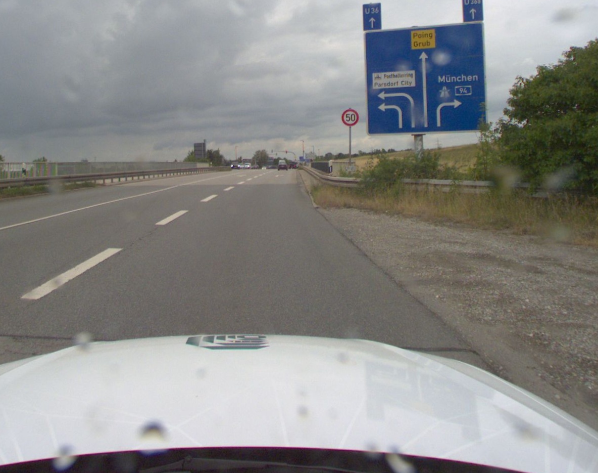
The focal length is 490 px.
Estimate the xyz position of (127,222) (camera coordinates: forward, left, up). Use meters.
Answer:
(11.09, 4.05, 0.28)

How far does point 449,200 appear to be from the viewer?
1207cm

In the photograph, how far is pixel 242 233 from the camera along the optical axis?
961cm

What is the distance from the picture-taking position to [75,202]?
52.6ft

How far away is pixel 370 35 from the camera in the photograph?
16.2 m

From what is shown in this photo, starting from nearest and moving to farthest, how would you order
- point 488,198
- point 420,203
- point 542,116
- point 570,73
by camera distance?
point 570,73 → point 542,116 → point 488,198 → point 420,203

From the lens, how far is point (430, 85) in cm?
1626

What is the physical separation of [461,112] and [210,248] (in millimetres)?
11278

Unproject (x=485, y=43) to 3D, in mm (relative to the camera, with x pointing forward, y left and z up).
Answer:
(15889, -5789, 6057)

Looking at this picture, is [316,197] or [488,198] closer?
[488,198]

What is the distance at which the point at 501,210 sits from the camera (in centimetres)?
1055

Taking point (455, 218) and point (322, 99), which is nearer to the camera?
point (455, 218)

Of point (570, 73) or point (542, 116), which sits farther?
point (542, 116)

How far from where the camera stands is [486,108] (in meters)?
16.2

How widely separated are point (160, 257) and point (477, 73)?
12.8m

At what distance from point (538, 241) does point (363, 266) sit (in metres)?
3.33

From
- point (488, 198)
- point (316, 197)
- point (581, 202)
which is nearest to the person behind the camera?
point (581, 202)

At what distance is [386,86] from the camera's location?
1643 centimetres

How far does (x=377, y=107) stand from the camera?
54.5 feet

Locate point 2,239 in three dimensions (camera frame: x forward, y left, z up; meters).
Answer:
(8.45, 5.51, -0.11)

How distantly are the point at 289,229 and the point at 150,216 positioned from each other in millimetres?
4099

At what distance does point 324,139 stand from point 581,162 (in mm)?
8911

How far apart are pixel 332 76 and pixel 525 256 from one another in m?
11.0
